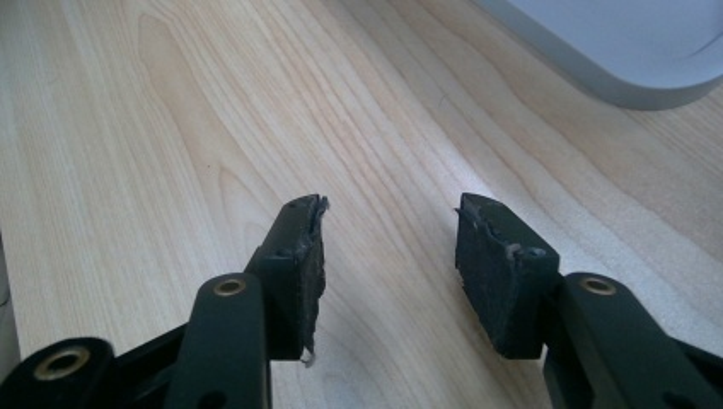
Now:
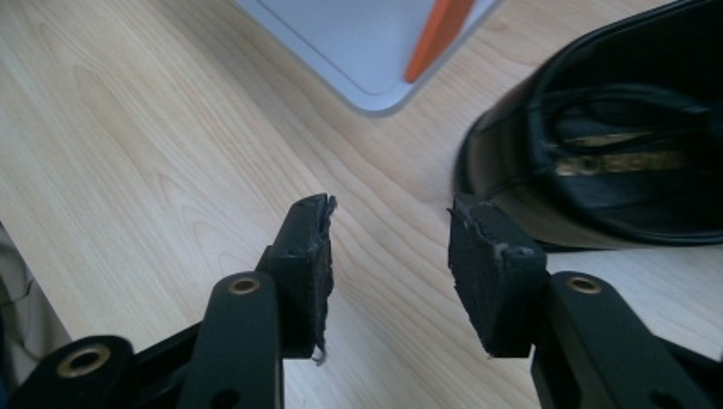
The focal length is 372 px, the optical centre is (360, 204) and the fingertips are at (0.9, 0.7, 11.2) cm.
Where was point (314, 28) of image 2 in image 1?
out of view
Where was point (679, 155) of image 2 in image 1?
out of view
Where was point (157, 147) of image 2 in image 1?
[226, 125]
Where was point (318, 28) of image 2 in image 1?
out of view
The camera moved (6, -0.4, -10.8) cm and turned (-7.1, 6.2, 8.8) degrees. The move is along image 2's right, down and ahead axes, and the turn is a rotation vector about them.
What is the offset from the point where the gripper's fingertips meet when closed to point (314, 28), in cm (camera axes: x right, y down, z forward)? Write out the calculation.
In image 1: out of view, so can't triangulate
Depth by eye ≈ 23.8 cm
Right of the camera = (x − centre x) × depth / focal length = (314 − 360) × 23.8 / 372 = -2.9 cm
Down from the camera = (y − centre y) × depth / focal length = (28 − 204) × 23.8 / 372 = -11.3 cm
Offset = (right, down, depth) − fingertips = (-2.9, -11.3, 23.8) − (0.9, 0.7, 11.2) = (-3.8, -12.0, 12.6) cm
Between the fingers? no
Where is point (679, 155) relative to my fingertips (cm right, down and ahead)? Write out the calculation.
In image 1: out of view, so can't triangulate
Depth by eye ≈ 18.2 cm
Right of the camera ≈ 15.8 cm
Down from the camera ≈ -2.4 cm
Offset = (right, down, depth) − fingertips = (15.8, -2.4, 18.2) − (0.9, 0.7, 11.2) = (14.9, -3.1, 7.0) cm
Between the fingers? no
